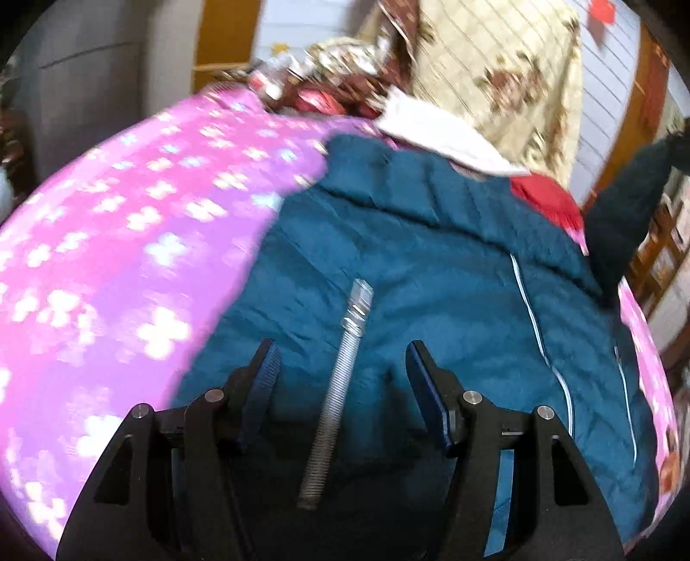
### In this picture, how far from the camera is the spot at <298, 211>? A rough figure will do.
Approx. 0.23 meters.

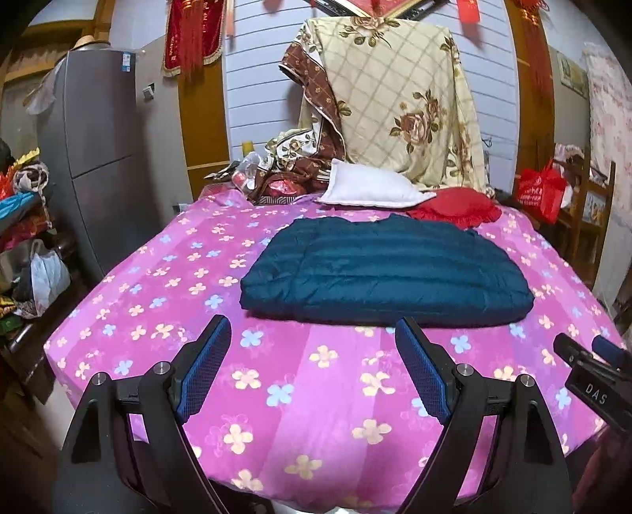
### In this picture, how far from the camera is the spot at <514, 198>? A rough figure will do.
Approx. 1.09 meters.

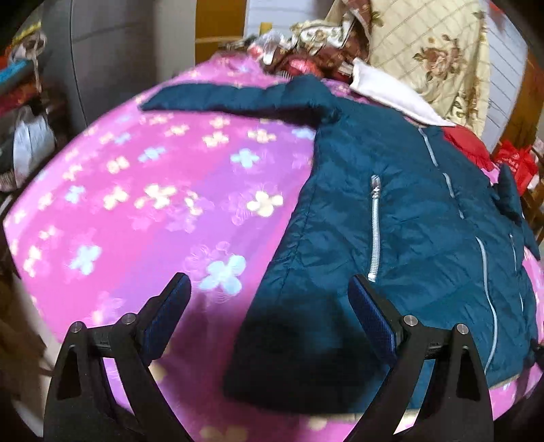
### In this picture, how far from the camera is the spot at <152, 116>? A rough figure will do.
Approx. 0.37 meters.

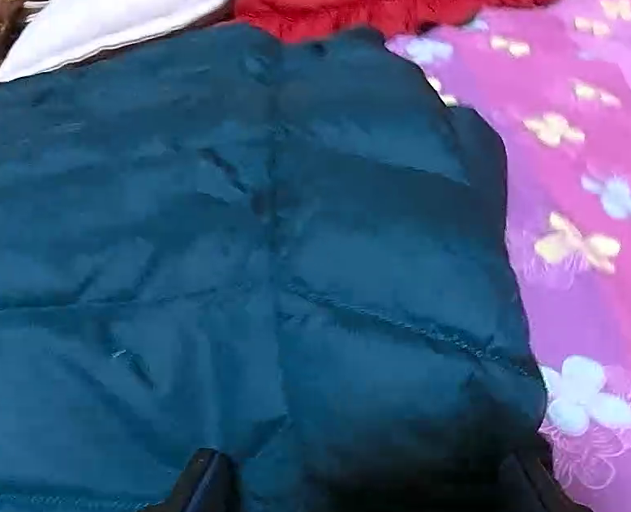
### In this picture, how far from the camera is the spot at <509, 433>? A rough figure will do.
Approx. 0.11 meters.

